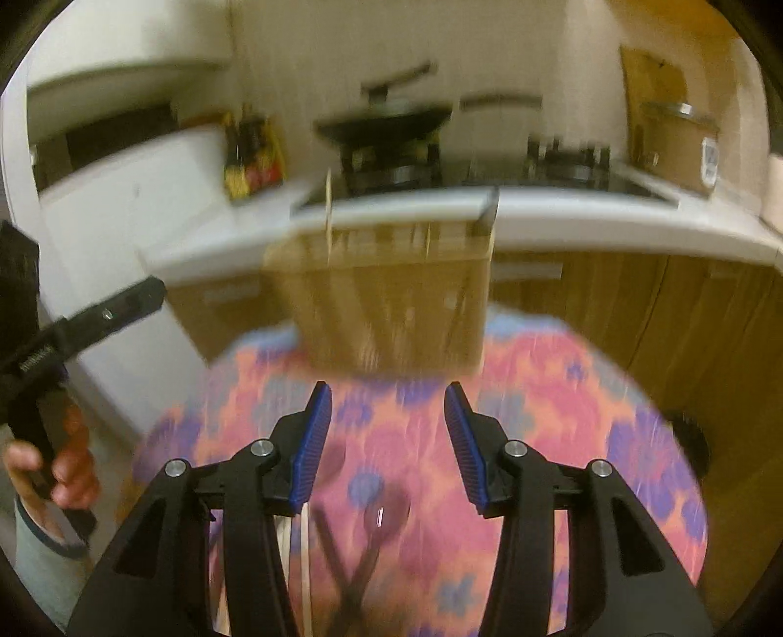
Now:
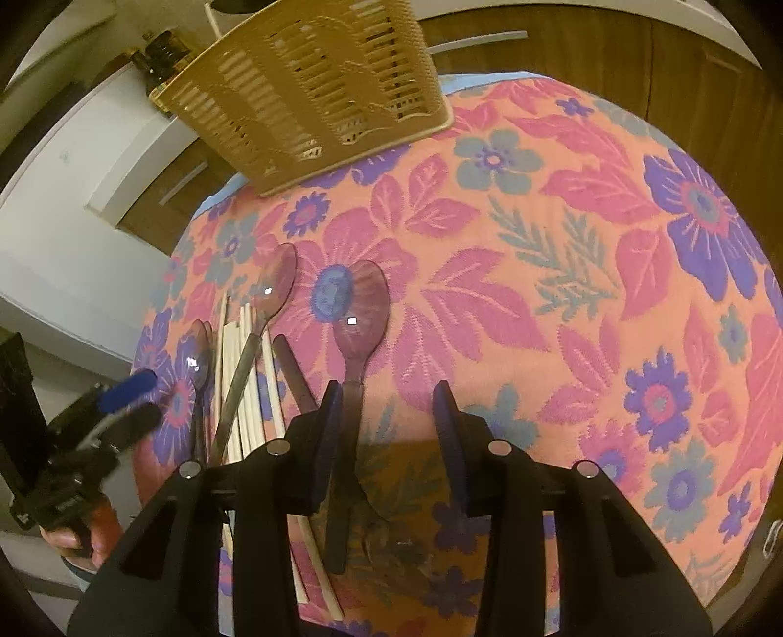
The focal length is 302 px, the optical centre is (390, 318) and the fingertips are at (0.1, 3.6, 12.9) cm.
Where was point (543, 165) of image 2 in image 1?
[536, 425]
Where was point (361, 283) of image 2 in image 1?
[389, 491]
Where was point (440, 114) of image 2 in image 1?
[475, 360]
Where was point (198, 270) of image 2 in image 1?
[241, 405]
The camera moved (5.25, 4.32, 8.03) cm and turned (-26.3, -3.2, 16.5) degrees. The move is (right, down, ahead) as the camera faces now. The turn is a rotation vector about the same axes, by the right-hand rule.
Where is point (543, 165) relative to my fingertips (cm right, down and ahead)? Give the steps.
In image 1: (536, 425)
Lens distortion: too large to triangulate
Depth ≈ 15.4 cm
Right of the camera ≈ 9.6 cm
Down from the camera ≈ -9.6 cm
From the fingertips = (right, down, depth) − fingertips = (9.6, -9.6, 15.4) − (0.1, 3.6, 12.9) = (9.5, -13.2, 2.5) cm
If I closed now, would that point be between the fingertips? no
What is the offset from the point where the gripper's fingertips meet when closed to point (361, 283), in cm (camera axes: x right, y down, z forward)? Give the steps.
In image 1: (389, 491)
Lens distortion: too large to triangulate
Depth ≈ 17.1 cm
Right of the camera = (x − centre x) × depth / focal length = (361 − 390) × 17.1 / 302 = -1.6 cm
Down from the camera = (y − centre y) × depth / focal length = (283 − 318) × 17.1 / 302 = -2.0 cm
From the fingertips = (right, down, depth) − fingertips = (-1.6, -2.0, 17.1) − (0.1, 3.6, 12.9) = (-1.7, -5.6, 4.2) cm
If I closed now, would that point be between the fingertips? no
